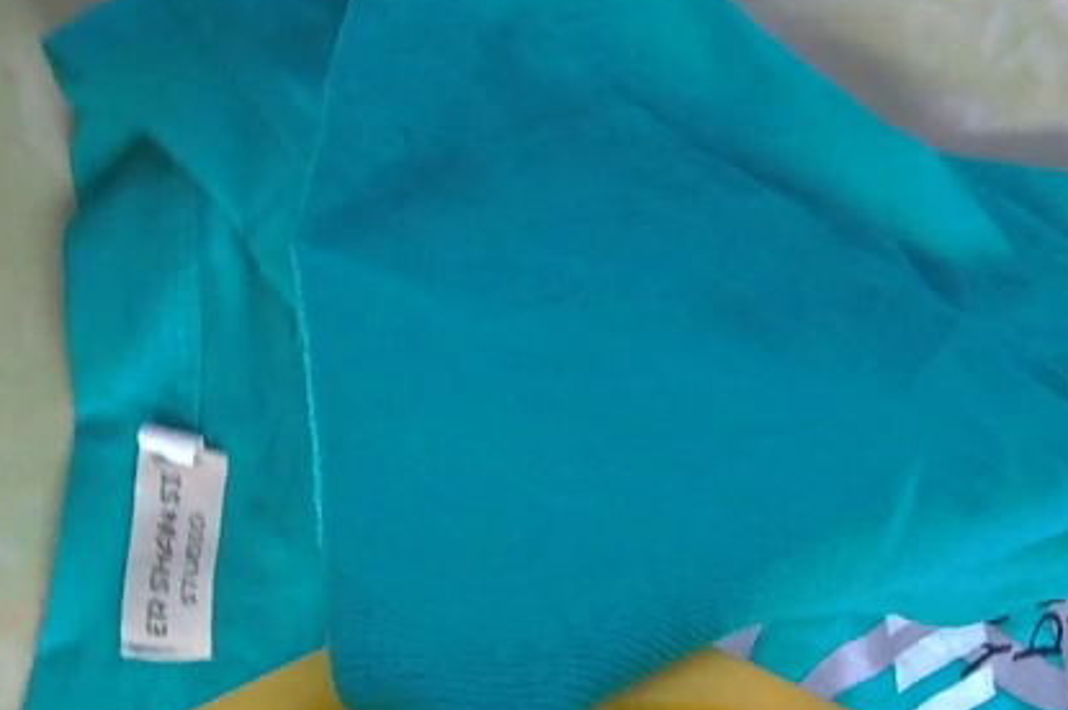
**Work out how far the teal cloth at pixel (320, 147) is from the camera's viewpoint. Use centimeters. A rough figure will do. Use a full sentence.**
The teal cloth at pixel (320, 147) lies at roughly 18 centimeters from the camera.

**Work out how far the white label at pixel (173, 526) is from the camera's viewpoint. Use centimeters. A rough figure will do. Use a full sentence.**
The white label at pixel (173, 526) lies at roughly 18 centimeters from the camera.

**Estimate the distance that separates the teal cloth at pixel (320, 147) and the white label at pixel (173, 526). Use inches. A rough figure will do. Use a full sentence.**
The white label at pixel (173, 526) lies at a distance from the teal cloth at pixel (320, 147) of about 3 inches.

